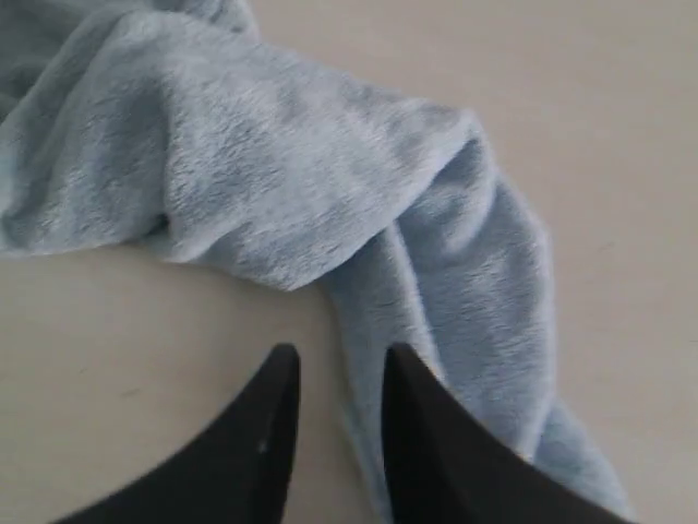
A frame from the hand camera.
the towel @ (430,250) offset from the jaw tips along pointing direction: 16.6 centimeters
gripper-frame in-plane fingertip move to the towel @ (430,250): 4.7 centimeters to the right / 3.5 centimeters down
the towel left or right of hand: right
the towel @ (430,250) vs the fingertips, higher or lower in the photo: higher
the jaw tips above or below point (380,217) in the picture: below
